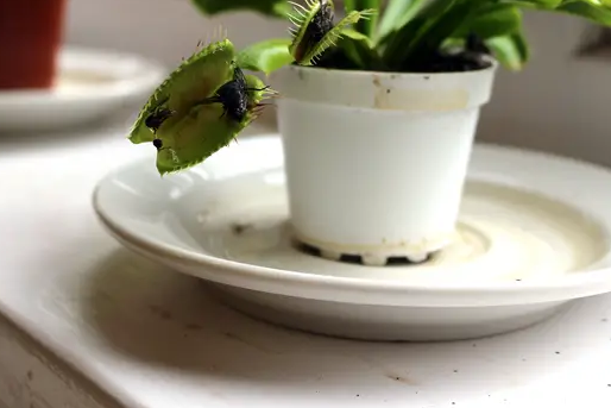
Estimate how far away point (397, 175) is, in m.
0.376
